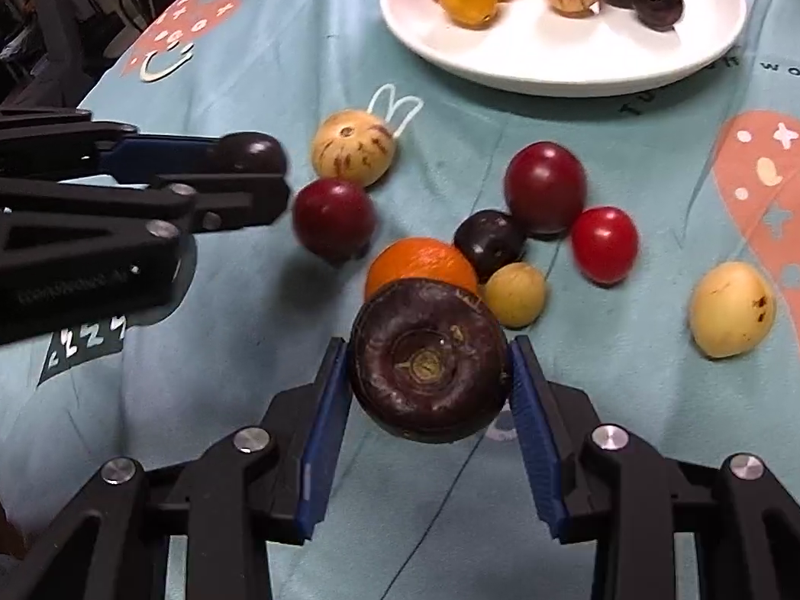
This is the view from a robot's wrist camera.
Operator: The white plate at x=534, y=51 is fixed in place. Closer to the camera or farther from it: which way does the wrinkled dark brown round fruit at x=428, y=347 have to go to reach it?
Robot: farther
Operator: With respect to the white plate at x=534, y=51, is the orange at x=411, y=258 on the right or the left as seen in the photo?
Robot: left
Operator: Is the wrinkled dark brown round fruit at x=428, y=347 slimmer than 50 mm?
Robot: yes
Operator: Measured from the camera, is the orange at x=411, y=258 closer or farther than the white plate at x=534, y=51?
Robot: closer
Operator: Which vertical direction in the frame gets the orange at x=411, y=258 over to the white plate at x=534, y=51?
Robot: up
